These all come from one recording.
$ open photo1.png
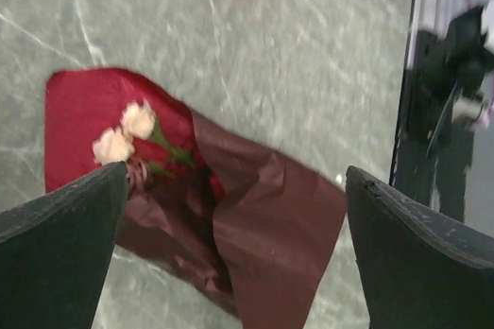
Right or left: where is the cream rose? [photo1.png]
Left
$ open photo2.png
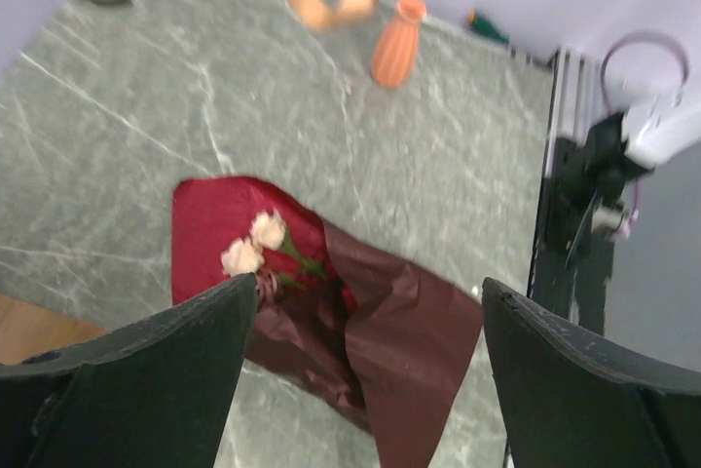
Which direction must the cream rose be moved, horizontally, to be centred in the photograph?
Right
